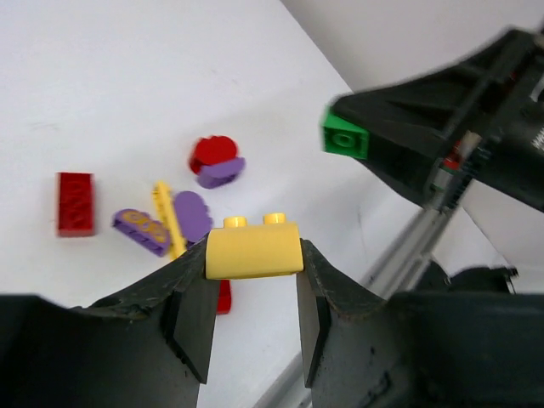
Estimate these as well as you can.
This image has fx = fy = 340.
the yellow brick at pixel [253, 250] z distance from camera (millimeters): 116
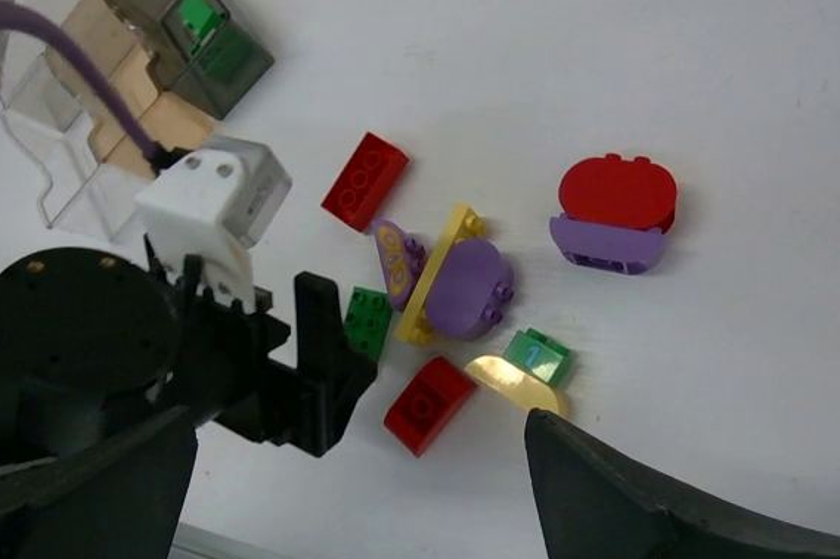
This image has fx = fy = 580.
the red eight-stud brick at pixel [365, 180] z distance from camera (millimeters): 411
